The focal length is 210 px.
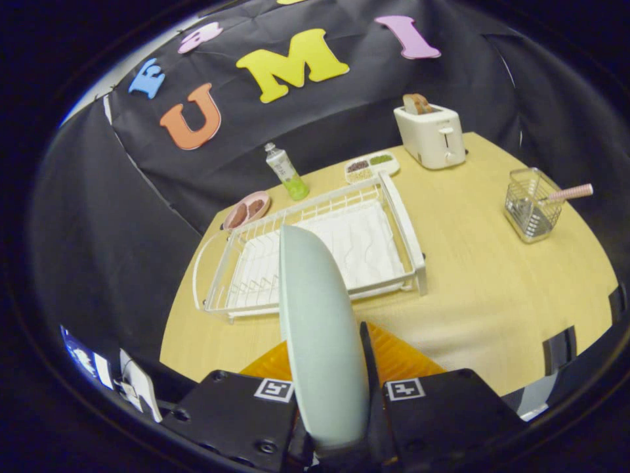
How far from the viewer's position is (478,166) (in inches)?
15.04

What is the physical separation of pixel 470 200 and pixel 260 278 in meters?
0.466

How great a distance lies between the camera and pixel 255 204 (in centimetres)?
70.5

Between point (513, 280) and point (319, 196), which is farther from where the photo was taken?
point (319, 196)

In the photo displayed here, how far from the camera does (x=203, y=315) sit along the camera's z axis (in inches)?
17.25

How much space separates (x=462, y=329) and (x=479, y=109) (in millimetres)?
898

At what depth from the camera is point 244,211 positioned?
72.1 cm

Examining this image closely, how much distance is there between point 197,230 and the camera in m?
1.014

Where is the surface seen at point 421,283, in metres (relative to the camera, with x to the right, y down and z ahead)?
(0.128, 0.066, 0.227)

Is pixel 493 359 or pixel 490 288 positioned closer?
pixel 493 359

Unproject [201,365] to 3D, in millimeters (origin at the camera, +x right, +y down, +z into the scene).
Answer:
(-267, 317, 325)

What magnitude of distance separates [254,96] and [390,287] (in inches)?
32.66

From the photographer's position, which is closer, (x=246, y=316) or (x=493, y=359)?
(x=493, y=359)

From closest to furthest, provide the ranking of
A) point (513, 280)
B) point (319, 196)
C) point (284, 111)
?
point (513, 280)
point (319, 196)
point (284, 111)

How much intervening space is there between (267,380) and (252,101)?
2.886 ft

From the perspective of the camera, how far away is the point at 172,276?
81.3cm

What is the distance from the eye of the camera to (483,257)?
23.7 cm

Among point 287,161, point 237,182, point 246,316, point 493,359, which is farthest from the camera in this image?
point 237,182

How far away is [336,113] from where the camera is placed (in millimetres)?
640

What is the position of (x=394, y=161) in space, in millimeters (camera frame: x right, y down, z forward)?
(219, -249, 536)

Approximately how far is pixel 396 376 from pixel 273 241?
1.493 feet

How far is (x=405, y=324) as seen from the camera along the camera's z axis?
235 millimetres

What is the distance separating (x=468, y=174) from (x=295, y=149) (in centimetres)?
62.2
